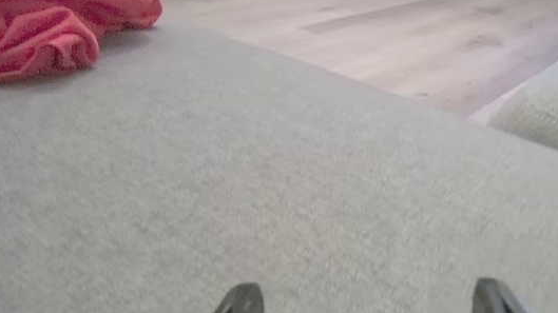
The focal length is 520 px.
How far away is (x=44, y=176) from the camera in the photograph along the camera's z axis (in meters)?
0.208

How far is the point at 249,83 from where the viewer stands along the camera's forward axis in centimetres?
31.3

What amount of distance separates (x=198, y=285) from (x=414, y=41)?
1.782 meters

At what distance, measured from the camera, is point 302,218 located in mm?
184

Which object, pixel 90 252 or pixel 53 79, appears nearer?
pixel 90 252

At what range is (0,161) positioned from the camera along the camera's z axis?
0.713 feet

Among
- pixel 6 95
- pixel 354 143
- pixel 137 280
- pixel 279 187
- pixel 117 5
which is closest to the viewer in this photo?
pixel 137 280

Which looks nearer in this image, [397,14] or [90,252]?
[90,252]

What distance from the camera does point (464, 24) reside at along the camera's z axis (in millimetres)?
2069

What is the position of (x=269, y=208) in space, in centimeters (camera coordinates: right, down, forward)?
(-0.3, 1.9, 19.0)

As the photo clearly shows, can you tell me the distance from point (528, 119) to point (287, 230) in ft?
1.174

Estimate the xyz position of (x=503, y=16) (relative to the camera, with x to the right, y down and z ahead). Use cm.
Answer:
(96.2, -60.4, 225.3)

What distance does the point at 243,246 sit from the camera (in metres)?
0.170

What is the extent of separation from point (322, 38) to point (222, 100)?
1530mm

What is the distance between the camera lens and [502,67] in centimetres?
163.8

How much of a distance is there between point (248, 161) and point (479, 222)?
0.096m

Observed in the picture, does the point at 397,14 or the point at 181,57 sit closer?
the point at 181,57

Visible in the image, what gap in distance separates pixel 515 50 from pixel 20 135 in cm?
187.0

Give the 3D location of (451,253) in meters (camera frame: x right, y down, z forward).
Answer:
(0.058, 0.032, 0.168)

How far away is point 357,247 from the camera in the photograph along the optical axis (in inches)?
6.71

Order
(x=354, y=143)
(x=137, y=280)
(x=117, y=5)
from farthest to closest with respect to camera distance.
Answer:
(x=117, y=5) → (x=354, y=143) → (x=137, y=280)

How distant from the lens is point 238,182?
0.206 meters

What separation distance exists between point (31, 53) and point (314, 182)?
16.3 centimetres
